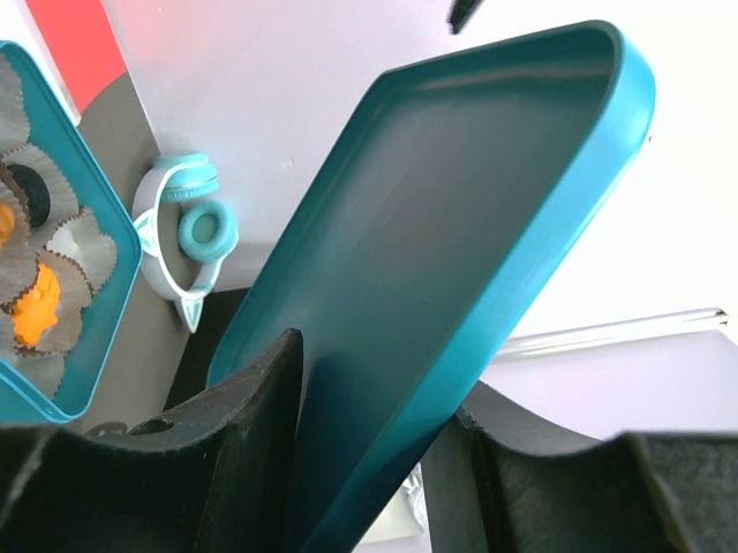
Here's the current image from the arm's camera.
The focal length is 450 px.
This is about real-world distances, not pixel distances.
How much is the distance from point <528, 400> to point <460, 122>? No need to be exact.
The distance is about 791 mm.
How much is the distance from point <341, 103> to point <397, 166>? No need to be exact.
The distance is about 479 mm.
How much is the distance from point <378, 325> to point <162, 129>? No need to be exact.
The distance is about 596 mm.
